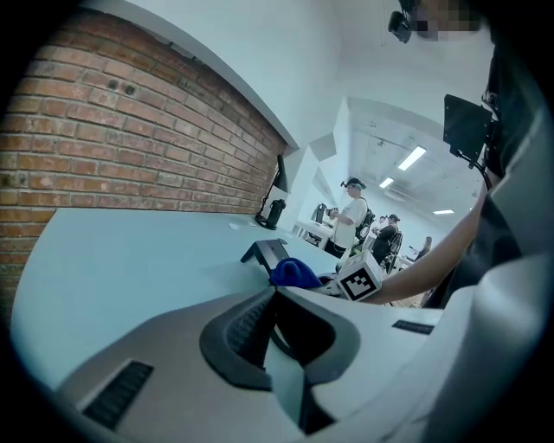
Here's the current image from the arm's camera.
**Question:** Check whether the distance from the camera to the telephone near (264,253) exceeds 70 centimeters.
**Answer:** No.

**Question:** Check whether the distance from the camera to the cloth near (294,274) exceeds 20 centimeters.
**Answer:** Yes.

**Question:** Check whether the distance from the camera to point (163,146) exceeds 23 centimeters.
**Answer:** Yes.

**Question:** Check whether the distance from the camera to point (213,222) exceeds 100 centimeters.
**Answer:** No.

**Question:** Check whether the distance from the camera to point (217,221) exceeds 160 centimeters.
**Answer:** No.

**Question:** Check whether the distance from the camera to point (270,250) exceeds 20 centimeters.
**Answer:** Yes.

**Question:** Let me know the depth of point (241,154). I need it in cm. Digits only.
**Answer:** 74.5

